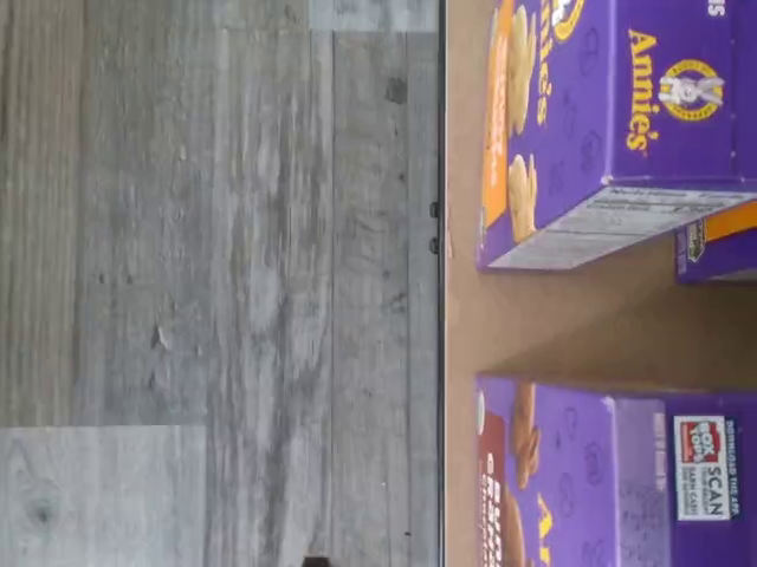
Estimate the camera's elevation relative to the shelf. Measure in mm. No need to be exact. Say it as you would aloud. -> Three hundred seventy-nine millimetres.
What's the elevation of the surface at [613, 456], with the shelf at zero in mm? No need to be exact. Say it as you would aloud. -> Two hundred one millimetres.
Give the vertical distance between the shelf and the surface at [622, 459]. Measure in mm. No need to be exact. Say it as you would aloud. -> Two hundred three millimetres.
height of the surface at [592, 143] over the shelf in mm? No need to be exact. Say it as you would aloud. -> One hundred ninety millimetres.
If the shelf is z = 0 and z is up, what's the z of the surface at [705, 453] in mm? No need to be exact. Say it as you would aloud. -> Two hundred three millimetres.
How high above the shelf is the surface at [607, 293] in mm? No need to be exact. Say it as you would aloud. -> Zero millimetres.
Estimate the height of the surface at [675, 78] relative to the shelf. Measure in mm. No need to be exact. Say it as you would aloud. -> Two hundred one millimetres.
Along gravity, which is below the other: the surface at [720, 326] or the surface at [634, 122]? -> The surface at [720, 326].
